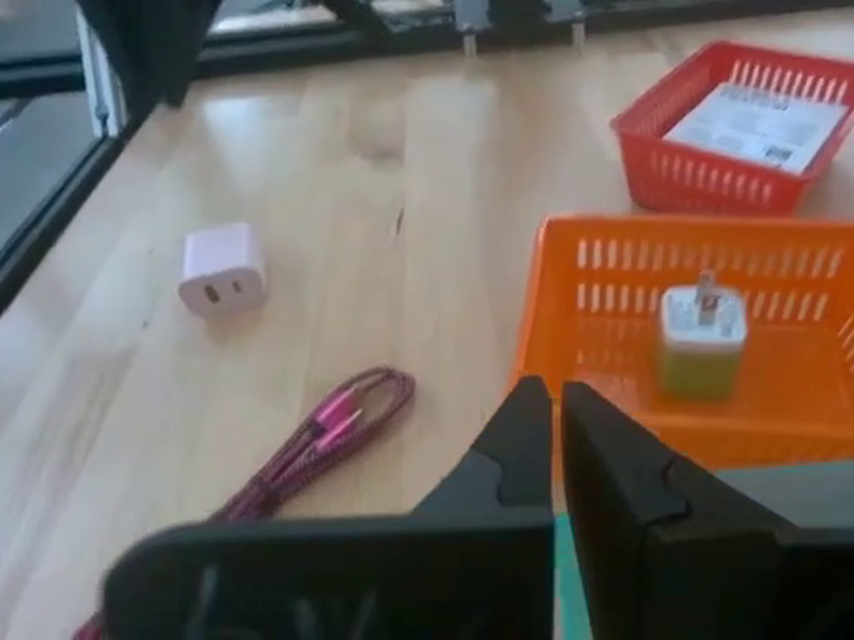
From the camera's own point of view, is the plug toward its left or right?
(A) right
(B) left
=> (A) right
In photo terms, if a rope tied to the plug is pulled leftwards, does the plug move toward the centre or away from the centre?
(A) away from the centre
(B) toward the centre
=> (B) toward the centre
